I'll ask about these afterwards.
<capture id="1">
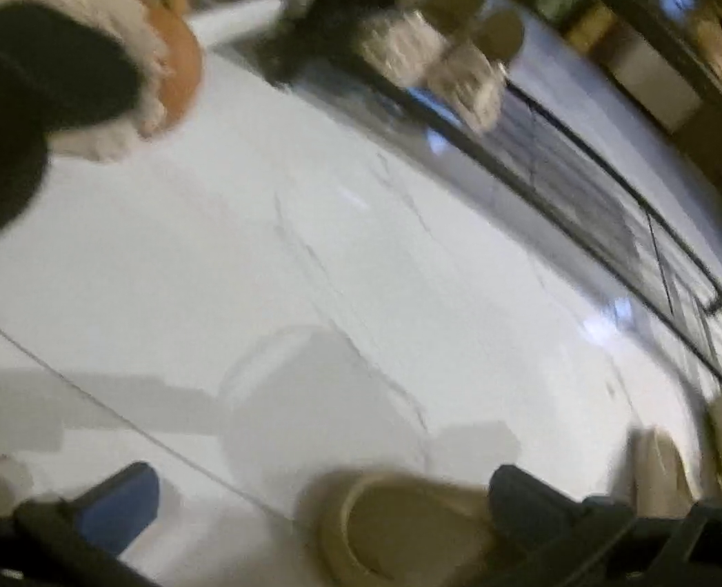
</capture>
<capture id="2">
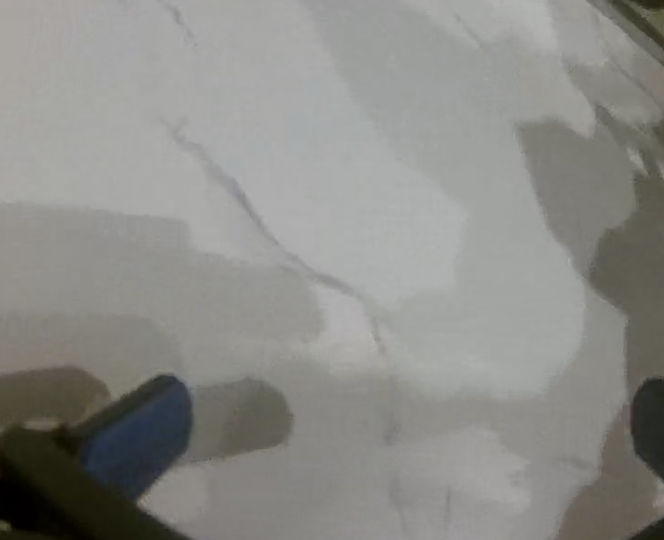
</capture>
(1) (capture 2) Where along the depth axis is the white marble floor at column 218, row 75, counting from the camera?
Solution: about 0.221 metres
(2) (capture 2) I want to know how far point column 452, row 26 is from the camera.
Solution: about 0.289 metres
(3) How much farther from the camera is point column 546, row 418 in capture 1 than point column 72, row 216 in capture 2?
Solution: 0.180 metres
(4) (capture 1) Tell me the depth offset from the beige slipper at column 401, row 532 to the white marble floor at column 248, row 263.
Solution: about 0.069 metres
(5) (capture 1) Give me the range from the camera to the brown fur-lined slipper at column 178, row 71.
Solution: about 0.287 metres
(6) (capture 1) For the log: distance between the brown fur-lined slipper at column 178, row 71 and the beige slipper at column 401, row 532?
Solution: about 0.297 metres
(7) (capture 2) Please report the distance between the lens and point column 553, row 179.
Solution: about 0.284 metres
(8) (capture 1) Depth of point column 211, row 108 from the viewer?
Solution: about 0.387 metres
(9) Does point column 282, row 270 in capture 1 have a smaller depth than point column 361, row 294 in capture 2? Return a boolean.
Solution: false
